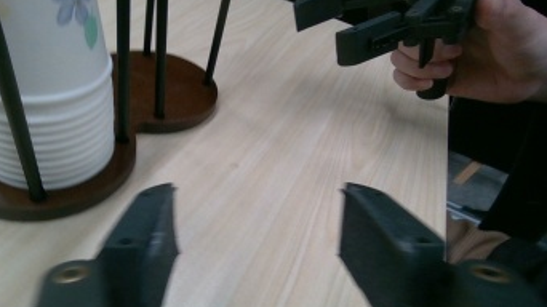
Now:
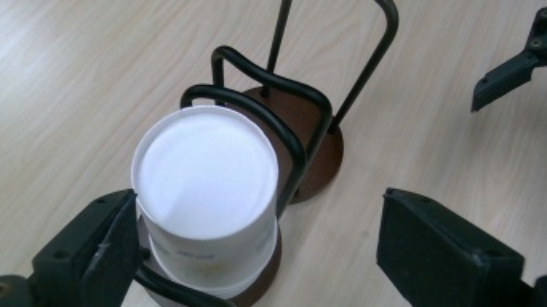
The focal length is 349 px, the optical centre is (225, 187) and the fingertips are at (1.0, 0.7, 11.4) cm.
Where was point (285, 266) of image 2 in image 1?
[138, 181]
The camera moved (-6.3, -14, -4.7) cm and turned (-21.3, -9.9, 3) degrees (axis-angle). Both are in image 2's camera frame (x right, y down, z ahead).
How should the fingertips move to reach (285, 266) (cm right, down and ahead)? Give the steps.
Match in image 1: (138, 181)
Lens distortion: small
Without the rotation = (138, 181) rotated by (21.3, 9.9, -3) degrees = (193, 49)
Shift in y = 49 - 266 = -217 px
Pixels from centre = 49 - 187 = -138 px
Depth = (focal length * move down - pixels from centre * move ahead) / shift = (349 * (-14) - (-138) * (-4.7)) / (-217) = (-4886 - 648.6) / (-217) = -5534.6 / (-217) = 25.5 cm
Right of the camera = (x - centre x) * depth / focal length = (285 - 225) * 25.5 / 349 = 4.4 cm
Down from the camera = (y - centre y) * depth / focal length = (266 - 187) * 25.5 / 349 = 5.8 cm
Offset = (right, down, depth) - fingertips = (4.4, 5.8, 25.5) - (1.0, 0.7, 11.4) = (3.4, 5.1, 14.1) cm
Between the fingers? no
